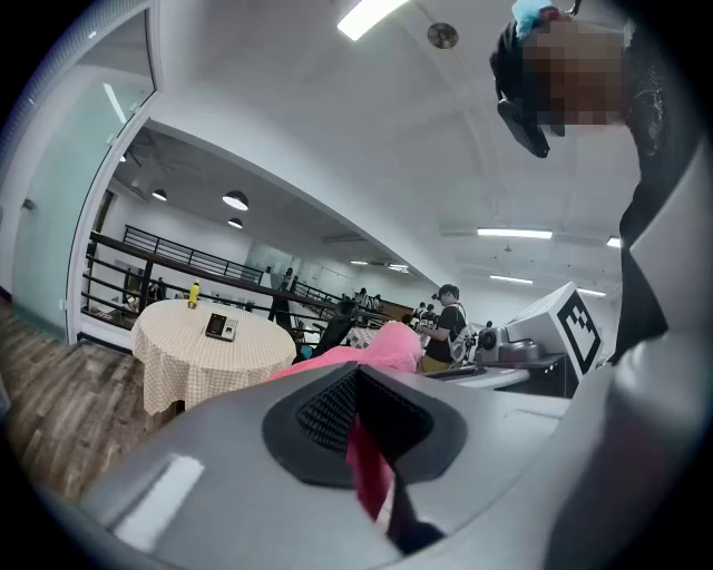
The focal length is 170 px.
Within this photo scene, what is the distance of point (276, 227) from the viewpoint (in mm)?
7331

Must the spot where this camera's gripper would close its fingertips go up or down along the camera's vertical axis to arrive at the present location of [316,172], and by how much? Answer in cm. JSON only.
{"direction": "up", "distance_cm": 158.6}

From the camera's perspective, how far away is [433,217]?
436.0 cm

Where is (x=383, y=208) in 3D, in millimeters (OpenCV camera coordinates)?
(524, -1388, 3062)

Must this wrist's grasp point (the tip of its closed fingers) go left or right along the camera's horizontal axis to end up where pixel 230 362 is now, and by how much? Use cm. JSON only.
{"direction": "left", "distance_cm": 64.0}

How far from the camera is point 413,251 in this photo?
12.662 feet

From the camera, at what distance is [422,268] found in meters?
4.211

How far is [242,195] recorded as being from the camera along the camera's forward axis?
2834 millimetres

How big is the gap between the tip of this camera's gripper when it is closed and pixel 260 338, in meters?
1.214

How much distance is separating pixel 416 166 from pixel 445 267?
11.662ft

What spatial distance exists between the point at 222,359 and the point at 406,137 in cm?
376.2

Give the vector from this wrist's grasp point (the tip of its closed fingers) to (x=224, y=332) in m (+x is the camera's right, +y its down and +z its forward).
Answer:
(-0.804, 0.260, 0.725)

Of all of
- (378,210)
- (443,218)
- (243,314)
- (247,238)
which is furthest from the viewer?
(247,238)

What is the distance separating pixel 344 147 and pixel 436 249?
12.274ft

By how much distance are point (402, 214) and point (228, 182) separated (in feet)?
19.318

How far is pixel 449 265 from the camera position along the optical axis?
5594mm

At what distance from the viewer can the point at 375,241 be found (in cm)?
305.1

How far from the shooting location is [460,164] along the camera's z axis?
2.483 meters

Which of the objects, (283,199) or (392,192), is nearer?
(392,192)

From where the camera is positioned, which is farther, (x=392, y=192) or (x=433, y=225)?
(x=433, y=225)

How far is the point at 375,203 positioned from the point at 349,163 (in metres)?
0.846

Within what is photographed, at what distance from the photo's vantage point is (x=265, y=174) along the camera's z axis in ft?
5.588

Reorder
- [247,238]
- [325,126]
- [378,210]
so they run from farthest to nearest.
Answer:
[247,238] → [378,210] → [325,126]

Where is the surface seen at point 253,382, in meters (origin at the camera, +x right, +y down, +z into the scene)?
(-0.532, 0.528, 0.708)

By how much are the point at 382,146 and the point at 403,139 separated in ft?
1.394

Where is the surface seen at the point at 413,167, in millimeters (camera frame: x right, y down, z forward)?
(1191, -2359, 3006)

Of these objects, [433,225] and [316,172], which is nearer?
[316,172]
